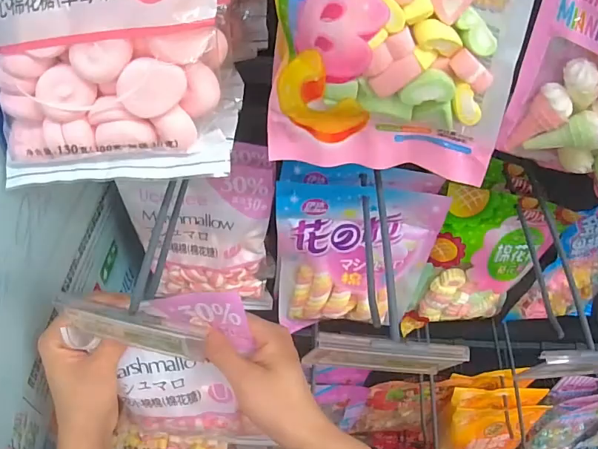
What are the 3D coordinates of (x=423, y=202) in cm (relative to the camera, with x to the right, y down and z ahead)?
(11.3, -2.0, 40.1)

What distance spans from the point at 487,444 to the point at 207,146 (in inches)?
23.68

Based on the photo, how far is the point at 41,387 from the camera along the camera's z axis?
316 mm

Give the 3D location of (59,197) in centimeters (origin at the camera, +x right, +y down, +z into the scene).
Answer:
(-19.8, -2.5, 34.2)

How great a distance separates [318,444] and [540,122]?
0.901 ft

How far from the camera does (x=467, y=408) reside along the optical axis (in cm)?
56.8

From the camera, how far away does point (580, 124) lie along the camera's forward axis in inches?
10.69

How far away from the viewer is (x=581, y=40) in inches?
9.30

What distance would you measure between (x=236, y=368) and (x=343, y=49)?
215mm

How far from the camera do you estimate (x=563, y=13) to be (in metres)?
0.232

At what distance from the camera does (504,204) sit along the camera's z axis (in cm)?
42.1

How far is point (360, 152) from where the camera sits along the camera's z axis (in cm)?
29.6

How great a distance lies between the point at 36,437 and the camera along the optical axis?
30.3 centimetres

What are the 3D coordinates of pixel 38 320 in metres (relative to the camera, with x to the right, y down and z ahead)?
(-0.206, 0.075, 0.315)

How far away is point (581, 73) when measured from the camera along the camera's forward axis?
0.251 meters
